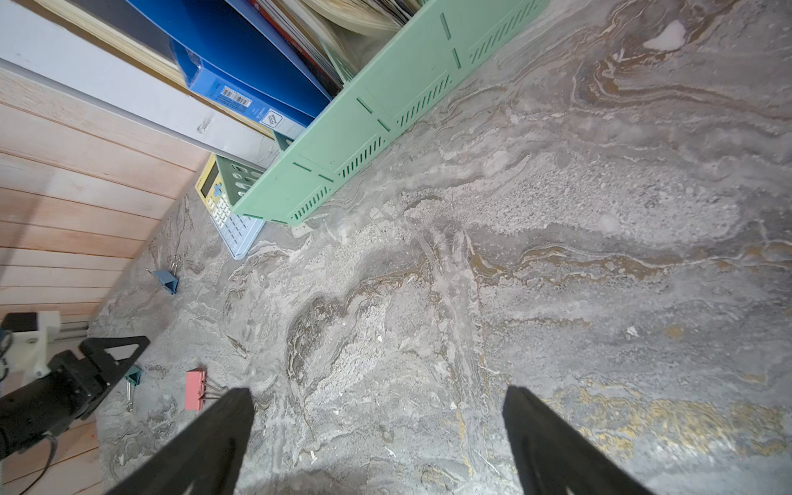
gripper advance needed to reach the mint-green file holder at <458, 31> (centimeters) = 19.6
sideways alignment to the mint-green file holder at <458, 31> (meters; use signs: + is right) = 0.058
